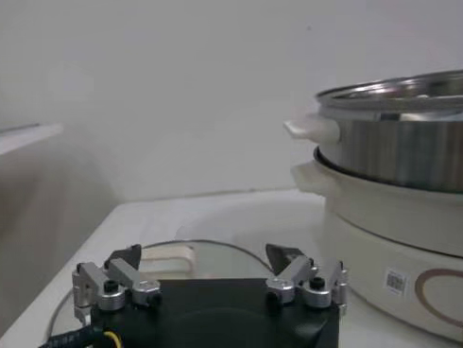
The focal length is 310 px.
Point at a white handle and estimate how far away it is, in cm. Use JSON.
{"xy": [316, 129], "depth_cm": 31.7}
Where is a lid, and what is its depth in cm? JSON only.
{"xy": [415, 98], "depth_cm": 23.4}
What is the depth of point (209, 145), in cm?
68.8
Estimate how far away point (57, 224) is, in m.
0.798
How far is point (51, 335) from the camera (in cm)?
36.1
